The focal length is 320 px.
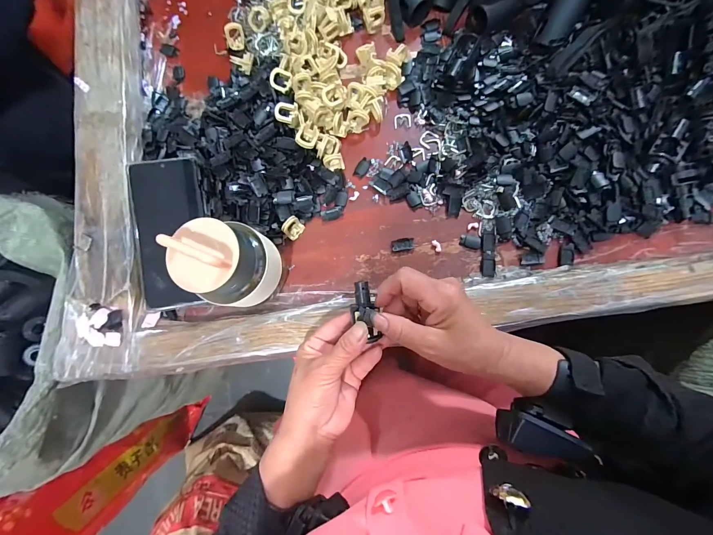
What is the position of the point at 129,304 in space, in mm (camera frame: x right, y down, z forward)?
(-243, 40, 342)

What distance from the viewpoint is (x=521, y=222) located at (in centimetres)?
33.3

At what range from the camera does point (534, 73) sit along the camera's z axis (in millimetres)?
332

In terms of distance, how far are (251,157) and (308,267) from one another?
0.434ft

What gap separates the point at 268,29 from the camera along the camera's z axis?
38.1 cm

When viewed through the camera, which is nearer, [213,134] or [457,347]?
[457,347]

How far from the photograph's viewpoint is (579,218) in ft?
1.07

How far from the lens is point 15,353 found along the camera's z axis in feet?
1.34

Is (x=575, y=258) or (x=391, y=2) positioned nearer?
(x=575, y=258)

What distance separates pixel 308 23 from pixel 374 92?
0.12 m

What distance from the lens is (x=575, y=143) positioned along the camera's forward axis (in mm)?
324

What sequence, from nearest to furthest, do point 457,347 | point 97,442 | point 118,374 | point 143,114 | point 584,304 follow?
point 457,347 < point 584,304 < point 118,374 < point 143,114 < point 97,442

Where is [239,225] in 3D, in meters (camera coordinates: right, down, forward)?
(-0.104, -0.037, 0.283)

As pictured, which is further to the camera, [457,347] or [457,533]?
[457,347]

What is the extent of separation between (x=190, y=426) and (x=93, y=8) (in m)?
1.02

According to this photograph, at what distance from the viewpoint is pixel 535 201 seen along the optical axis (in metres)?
0.34

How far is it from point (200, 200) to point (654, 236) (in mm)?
483

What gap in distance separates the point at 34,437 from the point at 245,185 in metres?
0.36

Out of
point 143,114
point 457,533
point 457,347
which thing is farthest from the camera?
point 143,114

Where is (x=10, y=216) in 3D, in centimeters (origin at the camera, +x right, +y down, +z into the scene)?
(-40.9, -6.0, 37.7)

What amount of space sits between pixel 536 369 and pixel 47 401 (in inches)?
19.47

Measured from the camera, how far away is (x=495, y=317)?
0.32 meters

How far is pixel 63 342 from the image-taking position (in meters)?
0.35
